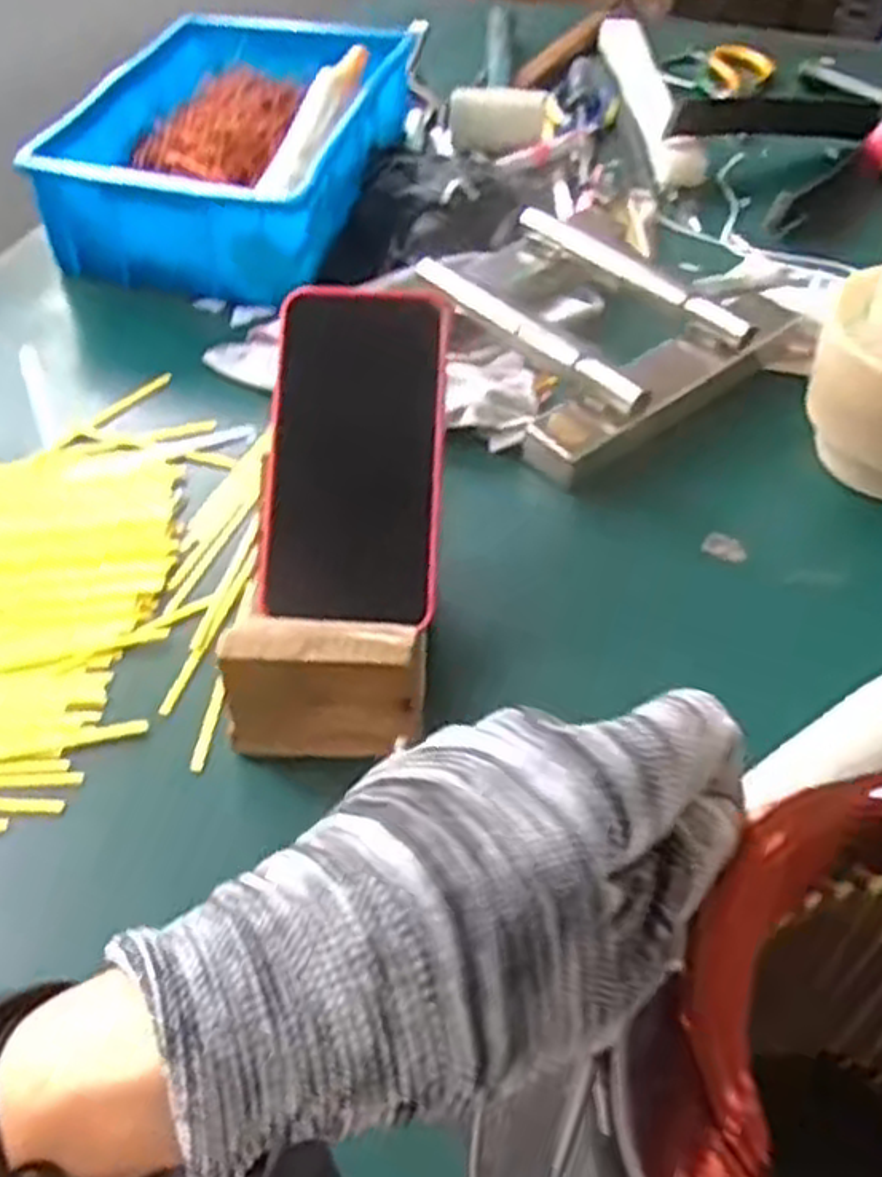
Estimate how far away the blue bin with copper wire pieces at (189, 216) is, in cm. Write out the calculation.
Edge pixels: (22, 147), (389, 147)
Real size ≈ 28.0 cm
Size in pixels = 389 - 22 = 367 px
Focal length ≈ 1070 px
Depth = focal length × real size / size in pixels = 1070 × 28.0 / 367 = 81.6 cm
